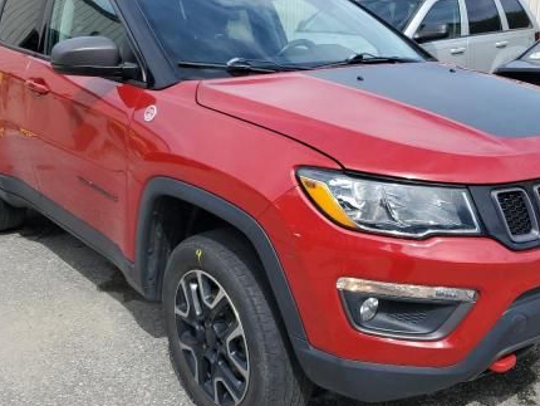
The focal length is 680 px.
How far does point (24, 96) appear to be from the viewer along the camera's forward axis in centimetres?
372

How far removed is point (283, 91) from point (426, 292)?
37.0 inches

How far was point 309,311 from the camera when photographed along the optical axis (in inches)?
81.6

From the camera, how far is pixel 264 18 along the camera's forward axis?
321 cm

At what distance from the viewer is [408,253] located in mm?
1924

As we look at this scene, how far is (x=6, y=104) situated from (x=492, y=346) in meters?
3.09

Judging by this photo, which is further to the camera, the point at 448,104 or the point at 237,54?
the point at 237,54

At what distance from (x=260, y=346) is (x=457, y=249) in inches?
28.7

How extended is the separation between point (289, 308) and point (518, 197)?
30.6 inches

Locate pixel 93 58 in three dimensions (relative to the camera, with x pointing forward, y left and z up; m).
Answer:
(2.70, 0.70, 0.58)

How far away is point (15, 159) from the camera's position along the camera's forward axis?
398 cm

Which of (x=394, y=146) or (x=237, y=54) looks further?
(x=237, y=54)

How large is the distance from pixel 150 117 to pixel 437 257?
1.29 meters

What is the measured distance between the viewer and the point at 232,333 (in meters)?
2.40

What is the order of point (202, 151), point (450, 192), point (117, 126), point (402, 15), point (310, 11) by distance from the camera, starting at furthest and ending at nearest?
point (402, 15)
point (310, 11)
point (117, 126)
point (202, 151)
point (450, 192)

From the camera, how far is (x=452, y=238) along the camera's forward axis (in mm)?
1948

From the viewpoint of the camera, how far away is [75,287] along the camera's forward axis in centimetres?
398

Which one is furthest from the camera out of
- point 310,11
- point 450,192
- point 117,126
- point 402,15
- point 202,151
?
point 402,15

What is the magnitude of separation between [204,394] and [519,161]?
145cm

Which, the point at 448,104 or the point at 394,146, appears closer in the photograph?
the point at 394,146

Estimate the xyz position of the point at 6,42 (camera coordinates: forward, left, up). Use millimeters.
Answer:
(4121, 1600, 978)

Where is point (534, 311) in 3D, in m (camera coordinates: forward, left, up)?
(2.05, -0.80, -0.33)

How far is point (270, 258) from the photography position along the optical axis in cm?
213
